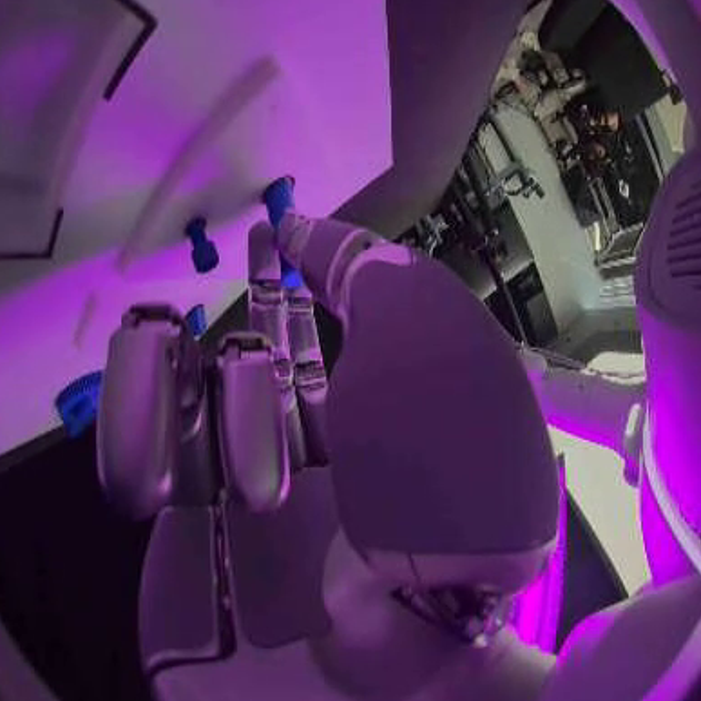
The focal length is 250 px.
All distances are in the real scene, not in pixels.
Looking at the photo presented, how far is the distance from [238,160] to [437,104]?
15.9cm

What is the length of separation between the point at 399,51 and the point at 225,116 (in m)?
0.089

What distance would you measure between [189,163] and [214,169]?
0.013 meters

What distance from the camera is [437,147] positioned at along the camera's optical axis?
8.79 inches

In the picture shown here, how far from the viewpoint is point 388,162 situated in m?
0.191

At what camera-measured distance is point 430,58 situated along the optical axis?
0.312 feet

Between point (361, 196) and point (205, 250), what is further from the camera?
point (361, 196)

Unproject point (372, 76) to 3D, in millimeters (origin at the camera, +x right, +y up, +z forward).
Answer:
(12, 109, 91)

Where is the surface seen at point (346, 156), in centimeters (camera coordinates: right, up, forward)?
(-0.2, 10.6, 14.6)

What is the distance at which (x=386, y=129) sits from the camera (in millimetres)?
142

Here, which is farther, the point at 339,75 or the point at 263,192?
the point at 263,192

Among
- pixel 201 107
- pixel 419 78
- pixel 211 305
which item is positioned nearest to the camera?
pixel 201 107

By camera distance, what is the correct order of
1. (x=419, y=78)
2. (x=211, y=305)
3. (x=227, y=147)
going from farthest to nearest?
(x=211, y=305)
(x=419, y=78)
(x=227, y=147)

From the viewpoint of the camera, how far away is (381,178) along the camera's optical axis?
213 millimetres

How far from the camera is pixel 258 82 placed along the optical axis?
6.3 cm

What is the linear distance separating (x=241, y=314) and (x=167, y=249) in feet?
0.723

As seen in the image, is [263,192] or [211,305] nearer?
[263,192]

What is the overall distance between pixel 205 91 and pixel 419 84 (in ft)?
0.426

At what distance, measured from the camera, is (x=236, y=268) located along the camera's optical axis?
0.593ft

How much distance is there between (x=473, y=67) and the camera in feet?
0.387

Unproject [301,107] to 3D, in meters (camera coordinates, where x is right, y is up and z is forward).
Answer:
(-0.022, 0.087, 0.086)

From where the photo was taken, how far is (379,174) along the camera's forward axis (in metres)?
0.205

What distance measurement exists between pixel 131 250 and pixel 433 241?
1210mm
